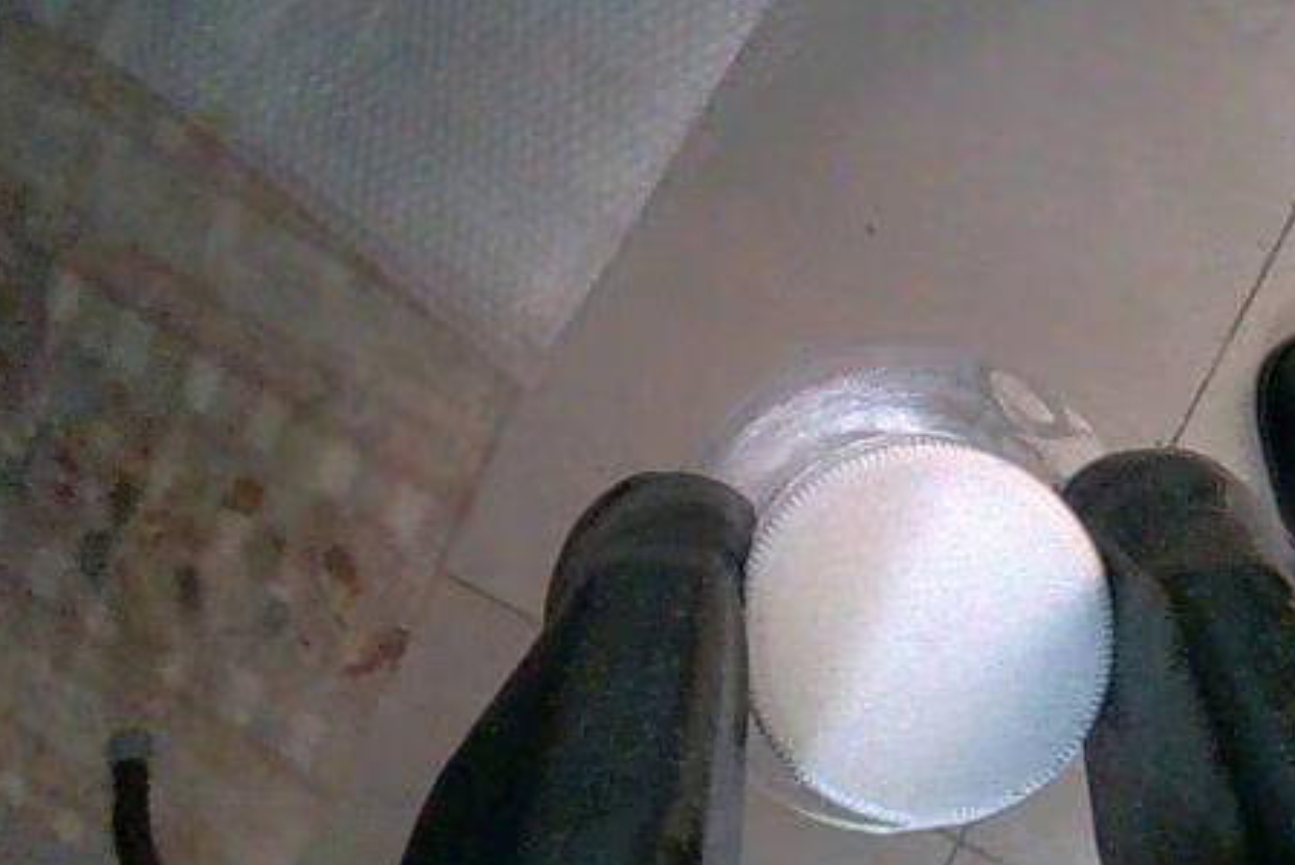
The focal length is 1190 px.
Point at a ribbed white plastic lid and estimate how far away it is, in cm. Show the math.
Pixel: (929, 611)
Endpoints: (929, 441), (929, 825)
Size in pixels = 825 − 441 = 384 px
True size ≈ 2.9 cm
Distance = focal length × true size / size in pixels = 1190 × 2.9 / 384 = 9.0 cm
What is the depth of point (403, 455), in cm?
70.4
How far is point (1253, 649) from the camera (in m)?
0.07
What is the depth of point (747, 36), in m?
0.61
